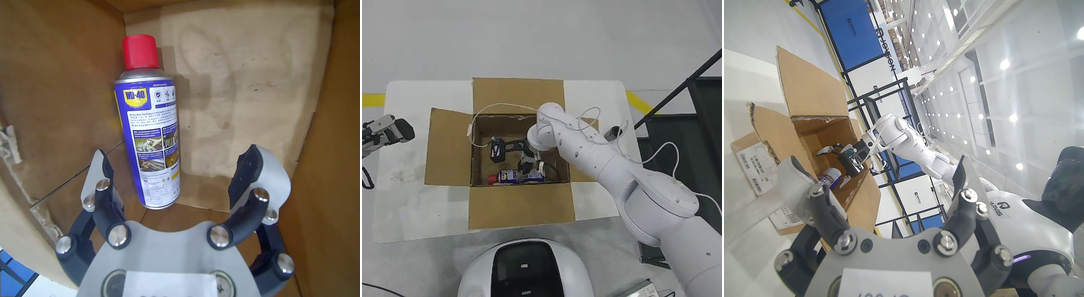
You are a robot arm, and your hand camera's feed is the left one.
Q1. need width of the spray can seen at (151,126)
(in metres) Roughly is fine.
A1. 0.06 m

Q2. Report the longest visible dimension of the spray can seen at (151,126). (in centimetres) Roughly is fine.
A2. 19 cm

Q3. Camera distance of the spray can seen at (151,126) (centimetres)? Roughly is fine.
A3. 13 cm

